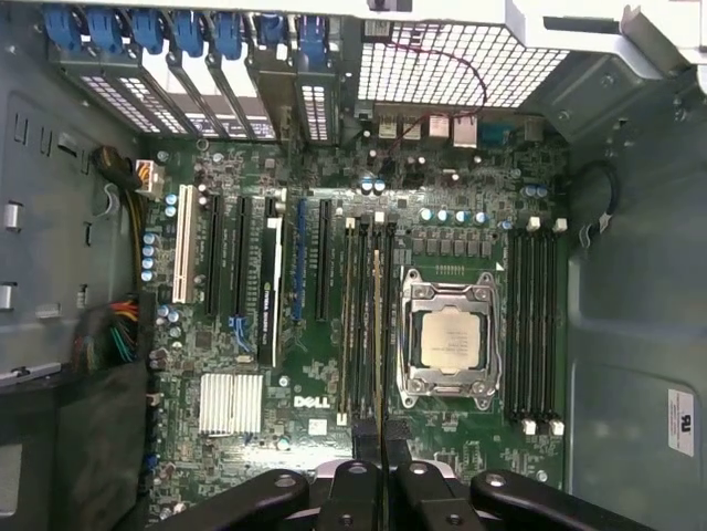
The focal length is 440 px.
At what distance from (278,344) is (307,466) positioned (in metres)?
0.120

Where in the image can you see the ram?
[378, 333]

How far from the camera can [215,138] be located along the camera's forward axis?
329 millimetres

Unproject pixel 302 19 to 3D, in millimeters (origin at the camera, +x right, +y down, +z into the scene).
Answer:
(-24, -120, 208)

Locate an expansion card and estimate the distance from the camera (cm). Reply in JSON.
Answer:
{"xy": [271, 288], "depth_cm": 25.8}

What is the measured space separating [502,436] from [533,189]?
0.612 feet

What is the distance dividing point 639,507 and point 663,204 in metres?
0.175

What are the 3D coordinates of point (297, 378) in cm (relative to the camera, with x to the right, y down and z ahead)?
(-4.1, 8.0, 32.5)

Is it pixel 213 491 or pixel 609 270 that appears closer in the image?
pixel 609 270

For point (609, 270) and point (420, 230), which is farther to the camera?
point (420, 230)

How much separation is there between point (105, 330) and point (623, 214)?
336mm

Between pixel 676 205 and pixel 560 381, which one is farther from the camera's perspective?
pixel 560 381

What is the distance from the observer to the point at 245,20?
0.214m

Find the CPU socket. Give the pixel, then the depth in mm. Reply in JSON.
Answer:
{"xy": [447, 337], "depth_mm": 322}

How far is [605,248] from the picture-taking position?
0.295m

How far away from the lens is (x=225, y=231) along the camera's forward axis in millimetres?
329

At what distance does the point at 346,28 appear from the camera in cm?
21.5

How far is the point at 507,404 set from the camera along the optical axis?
325mm

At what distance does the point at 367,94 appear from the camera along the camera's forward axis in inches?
11.45

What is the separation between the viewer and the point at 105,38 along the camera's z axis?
21.2 cm
